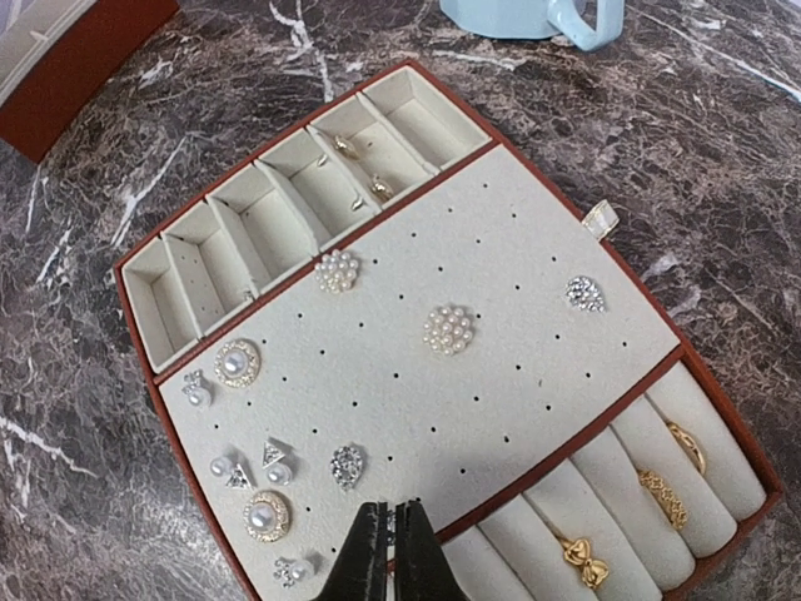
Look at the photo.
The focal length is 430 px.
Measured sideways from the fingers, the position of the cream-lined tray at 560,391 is 0.05 m to the right.
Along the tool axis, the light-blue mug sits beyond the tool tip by 0.15 m.
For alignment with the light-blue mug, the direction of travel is right.
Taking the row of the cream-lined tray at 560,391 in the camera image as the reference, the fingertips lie below it.
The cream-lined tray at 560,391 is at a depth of 0.11 m.
